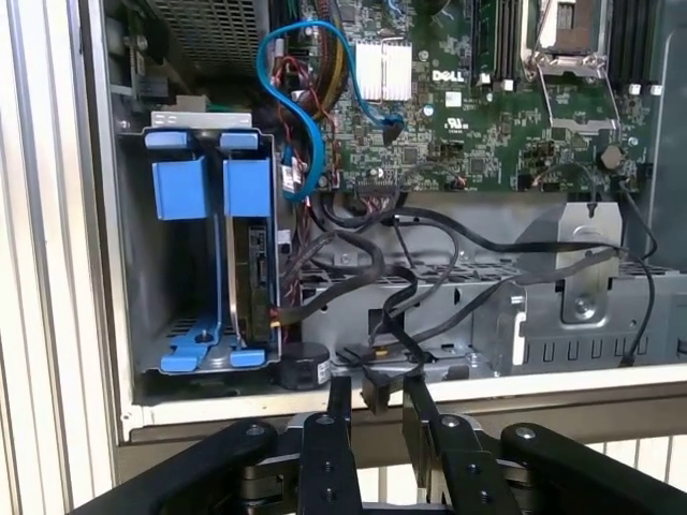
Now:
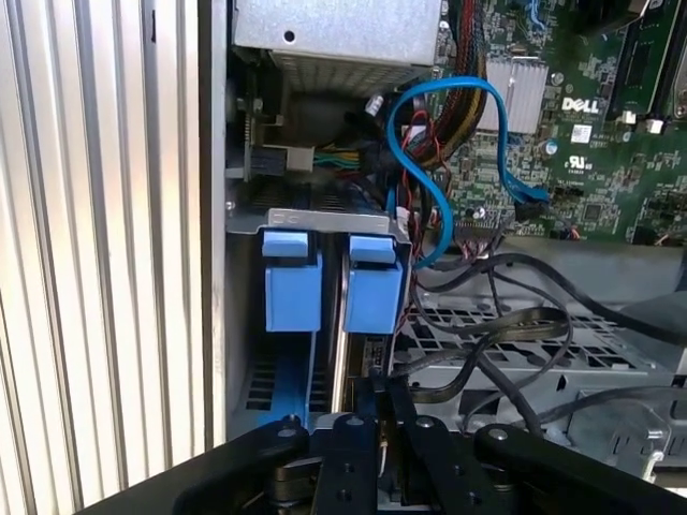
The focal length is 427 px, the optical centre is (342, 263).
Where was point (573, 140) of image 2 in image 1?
[447, 104]
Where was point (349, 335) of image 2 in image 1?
[233, 224]
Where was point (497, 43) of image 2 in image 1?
[369, 30]
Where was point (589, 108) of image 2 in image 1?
[456, 78]
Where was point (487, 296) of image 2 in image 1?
[401, 254]
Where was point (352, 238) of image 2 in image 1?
[223, 135]
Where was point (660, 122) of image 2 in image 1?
[511, 81]
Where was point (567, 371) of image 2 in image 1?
[459, 284]
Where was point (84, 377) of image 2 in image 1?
[23, 368]
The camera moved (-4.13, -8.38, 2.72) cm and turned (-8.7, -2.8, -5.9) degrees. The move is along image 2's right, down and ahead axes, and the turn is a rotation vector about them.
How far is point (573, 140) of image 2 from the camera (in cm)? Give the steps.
Same point in image 1: (447, 104)
Lens distortion: small
Without the rotation = (447, 104) rotated by (8.7, 2.8, 5.9) degrees = (499, 36)
Parallax in y = 36 - 140 = -104 px
Pixels from centre = 36 - 263 = -227 px
Depth = (focal length · move down - pixels from centre · move ahead) / parallax = (427 · (-8.38) - (-227) · 2.72) / (-104) = (-3578.26 - (-617.44)) / (-104) = -2960.82 / (-104) = 28.5 cm
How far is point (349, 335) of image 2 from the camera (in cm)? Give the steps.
Same point in image 1: (233, 224)
Lens distortion: small
Without the rotation = (233, 224) rotated by (8.7, 2.8, 5.9) degrees = (260, 148)
Parallax in y = 148 - 335 = -187 px
Pixels from centre = 148 - 263 = -115 px
Depth = (focal length · move down - pixels from centre · move ahead) / parallax = (427 · (-8.38) - (-115) · 2.72) / (-187) = (-3578.26 - (-312.8)) / (-187) = -3265.46 / (-187) = 17.5 cm
